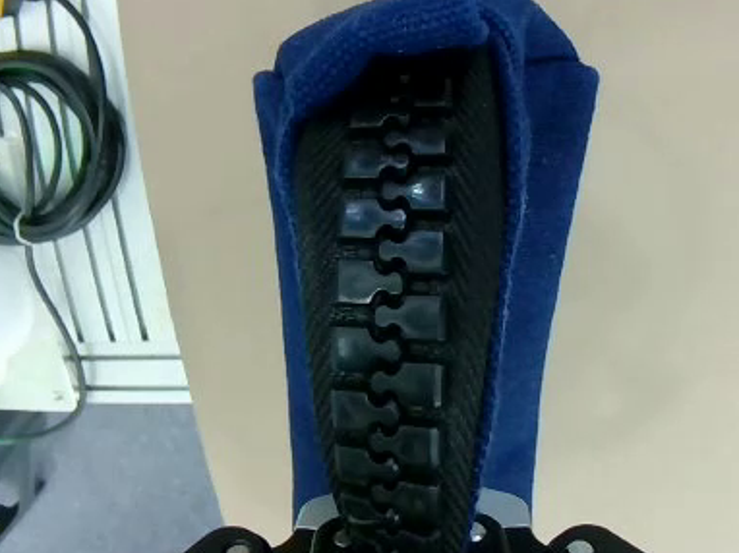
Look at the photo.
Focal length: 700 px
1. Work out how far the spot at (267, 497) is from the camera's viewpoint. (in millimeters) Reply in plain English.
From where the picture was taken, the spot at (267, 497) is about 436 millimeters away.
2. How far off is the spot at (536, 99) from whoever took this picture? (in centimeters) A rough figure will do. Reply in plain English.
The distance between the lens and the spot at (536, 99) is 12 centimeters.
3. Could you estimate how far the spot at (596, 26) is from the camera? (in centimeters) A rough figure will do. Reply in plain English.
The estimated depth of the spot at (596, 26) from the camera is 30 centimeters.
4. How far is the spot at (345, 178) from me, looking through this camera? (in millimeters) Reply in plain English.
The spot at (345, 178) has a depth from the camera of 80 millimeters.
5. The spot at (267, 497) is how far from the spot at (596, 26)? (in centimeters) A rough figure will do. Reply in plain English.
The segment joining the spot at (596, 26) and the spot at (267, 497) has a length of 34 centimeters.
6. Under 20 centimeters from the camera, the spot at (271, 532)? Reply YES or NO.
NO
